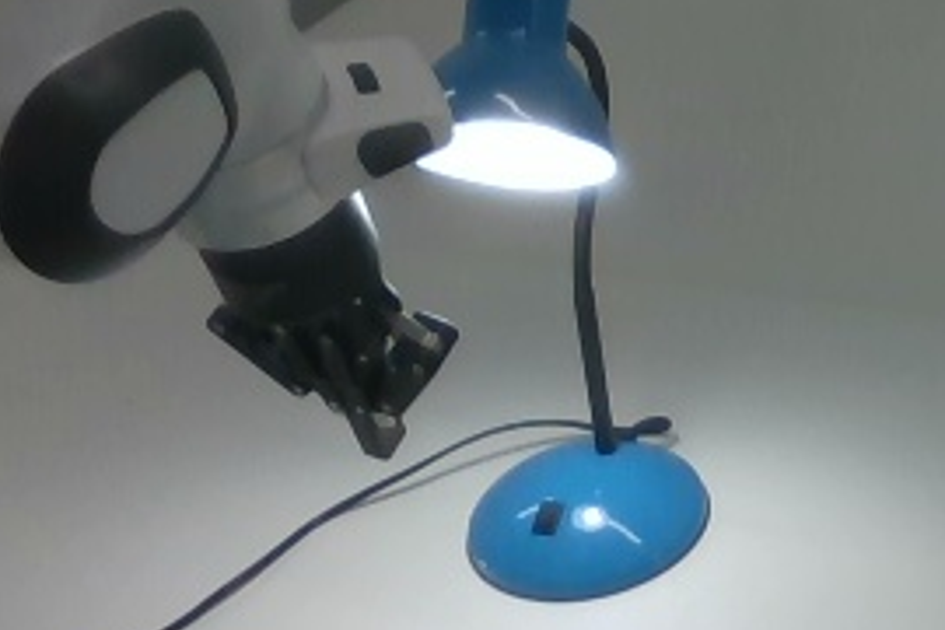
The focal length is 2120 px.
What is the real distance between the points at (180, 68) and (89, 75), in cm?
3.5
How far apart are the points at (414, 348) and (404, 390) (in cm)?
2.7
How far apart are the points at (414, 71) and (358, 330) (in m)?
0.127
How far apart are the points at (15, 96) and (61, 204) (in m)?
0.041
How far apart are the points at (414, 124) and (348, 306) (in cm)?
10.3
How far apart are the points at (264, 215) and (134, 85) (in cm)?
11.9
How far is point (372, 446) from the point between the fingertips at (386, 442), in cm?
1.6
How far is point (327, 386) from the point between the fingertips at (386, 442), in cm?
5.7
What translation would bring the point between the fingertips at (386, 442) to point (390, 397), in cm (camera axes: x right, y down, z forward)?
1.3, -2.3, -6.1
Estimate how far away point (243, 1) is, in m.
0.825
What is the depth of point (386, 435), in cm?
104.4
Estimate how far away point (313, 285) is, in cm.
93.1
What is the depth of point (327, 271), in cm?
93.0
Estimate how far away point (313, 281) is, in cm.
92.9
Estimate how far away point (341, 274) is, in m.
0.937
